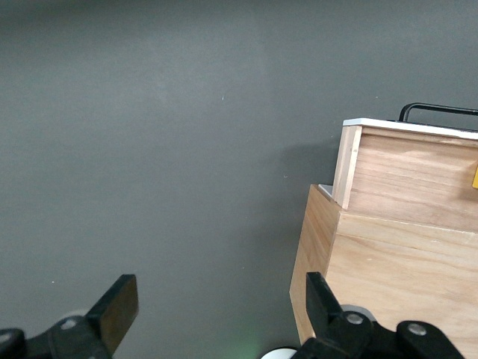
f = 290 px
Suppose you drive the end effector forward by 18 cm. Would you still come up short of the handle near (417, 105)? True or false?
true
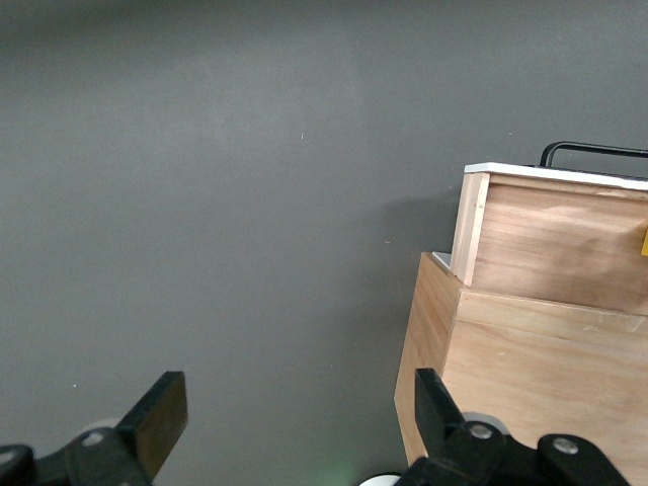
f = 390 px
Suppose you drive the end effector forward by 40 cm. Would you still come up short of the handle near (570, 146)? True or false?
false
